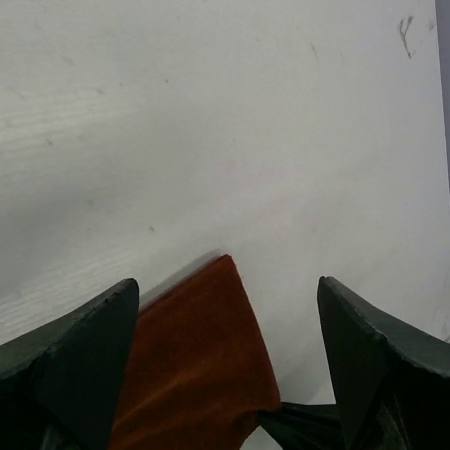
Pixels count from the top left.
- In the approach direction, what's the distance between the fingertips and the brown cloth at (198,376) (millimeters)?
- 10 millimetres
- Does reaching the brown cloth mean moving the hand left or right?
(A) left
(B) right
- A
